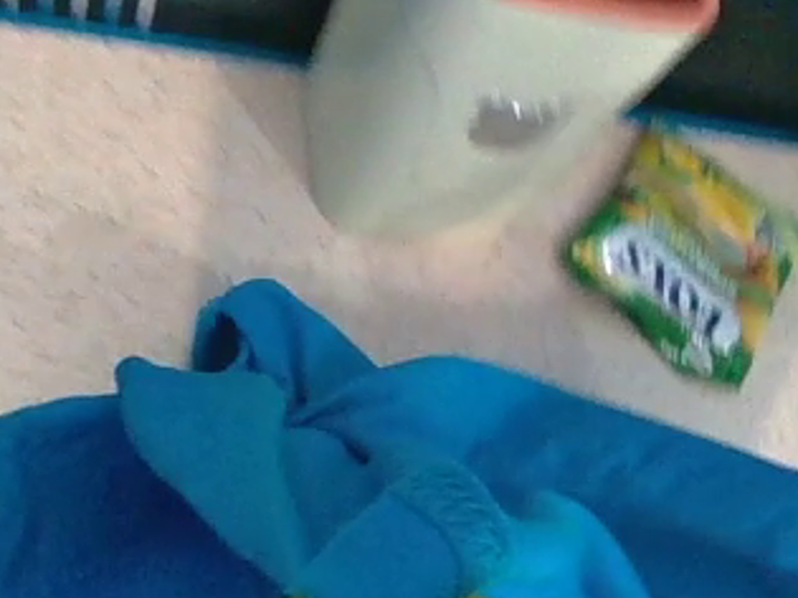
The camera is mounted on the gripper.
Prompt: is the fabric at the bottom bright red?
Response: no, it's blue

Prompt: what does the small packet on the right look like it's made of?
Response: it looks like thin, flexible plastic wrapper.

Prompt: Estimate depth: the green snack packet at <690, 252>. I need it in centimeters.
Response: About 60.3 cm

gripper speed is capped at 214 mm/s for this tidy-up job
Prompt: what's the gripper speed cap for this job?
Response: the gripper speed is capped at 214 mm/s.

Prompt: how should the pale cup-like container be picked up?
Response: grip the sides gently, keep it steady

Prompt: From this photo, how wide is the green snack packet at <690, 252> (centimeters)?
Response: About 12.9 cm

